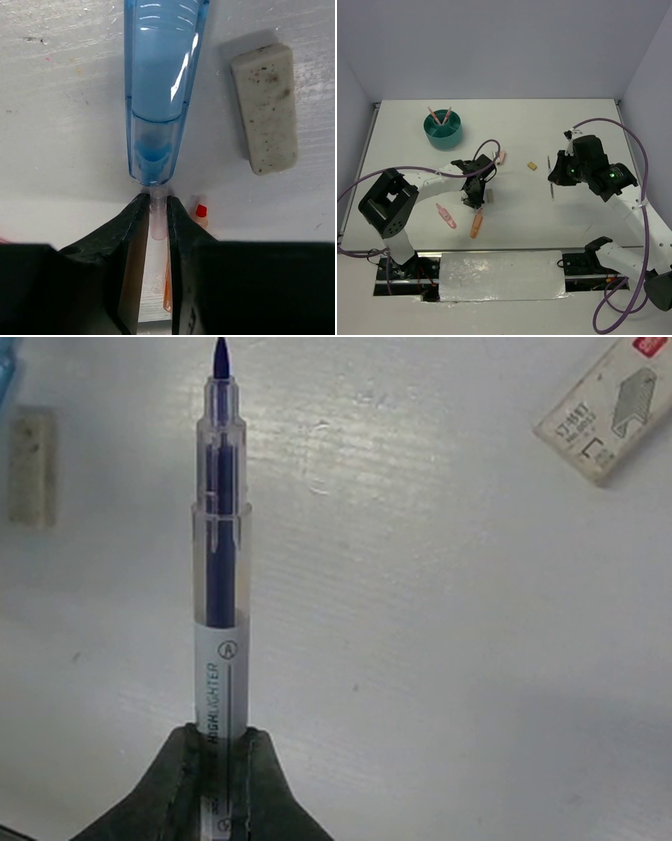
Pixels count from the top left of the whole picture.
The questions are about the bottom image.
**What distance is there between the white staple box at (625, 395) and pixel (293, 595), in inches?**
Estimated: 5.9in.

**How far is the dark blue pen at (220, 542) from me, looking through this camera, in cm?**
The depth is 12.3cm.

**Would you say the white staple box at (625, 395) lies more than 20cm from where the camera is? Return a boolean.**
True

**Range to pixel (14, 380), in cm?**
That's 36.5cm.

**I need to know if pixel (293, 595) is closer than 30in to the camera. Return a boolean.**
True

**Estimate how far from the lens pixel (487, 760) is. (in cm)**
Approximately 32.0cm.

